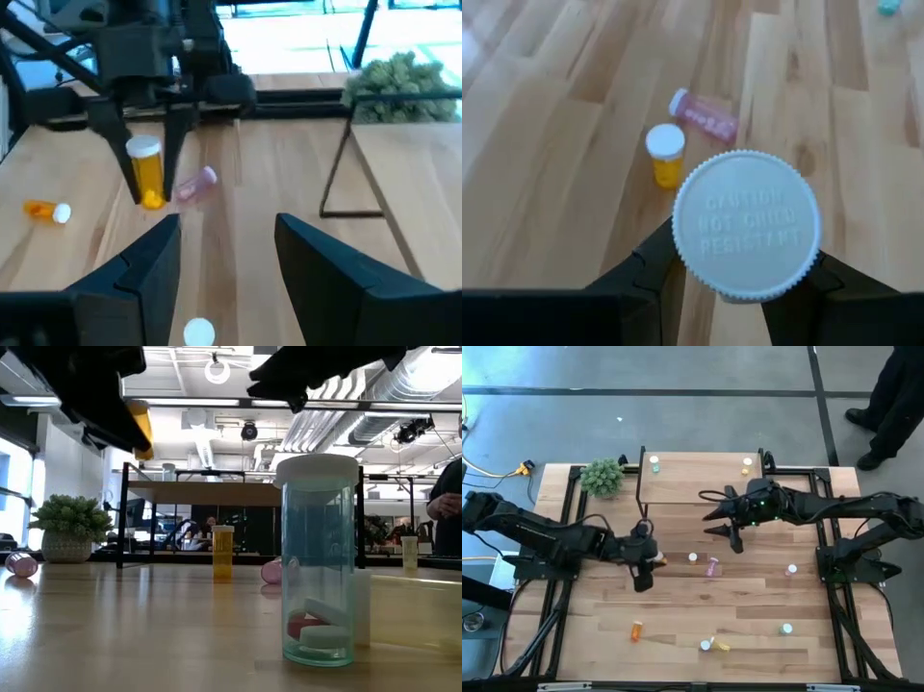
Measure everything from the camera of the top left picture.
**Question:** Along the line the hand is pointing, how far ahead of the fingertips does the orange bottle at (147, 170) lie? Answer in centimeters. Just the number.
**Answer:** 13.4

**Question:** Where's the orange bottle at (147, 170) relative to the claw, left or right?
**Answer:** left

